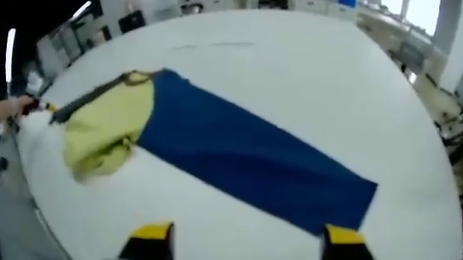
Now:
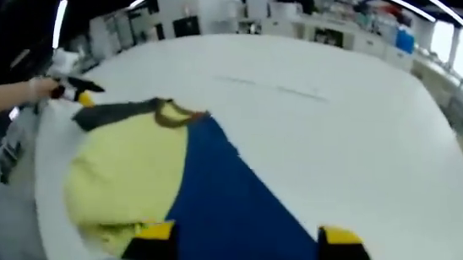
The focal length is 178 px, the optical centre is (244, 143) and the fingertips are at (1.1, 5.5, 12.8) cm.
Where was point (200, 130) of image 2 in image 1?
[163, 79]
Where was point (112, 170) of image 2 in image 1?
[99, 119]
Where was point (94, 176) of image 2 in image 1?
[85, 127]
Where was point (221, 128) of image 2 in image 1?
[179, 75]
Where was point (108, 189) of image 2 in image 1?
[98, 130]
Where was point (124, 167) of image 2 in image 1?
[108, 117]
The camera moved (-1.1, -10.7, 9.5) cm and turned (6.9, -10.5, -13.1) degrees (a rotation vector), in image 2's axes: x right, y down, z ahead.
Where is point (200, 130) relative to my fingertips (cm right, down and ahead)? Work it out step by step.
In image 1: (163, 79)
Lens distortion: too large to triangulate
Estimated depth ≈ 27.8 cm
Right of the camera ≈ -7.0 cm
Down from the camera ≈ -2.2 cm
Offset = (right, down, depth) − fingertips = (-7.0, -2.2, 27.8) − (1.1, 5.5, 12.8) = (-8.1, -7.7, 15.0) cm
Between the fingers? no
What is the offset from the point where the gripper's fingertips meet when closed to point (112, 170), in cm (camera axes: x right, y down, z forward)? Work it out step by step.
In image 1: (99, 119)
Lens distortion: too large to triangulate
Estimated depth ≈ 22.4 cm
Right of the camera ≈ -21.0 cm
Down from the camera ≈ 4.2 cm
Offset = (right, down, depth) − fingertips = (-21.0, 4.2, 22.4) − (1.1, 5.5, 12.8) = (-22.1, -1.3, 9.6) cm
Between the fingers? no
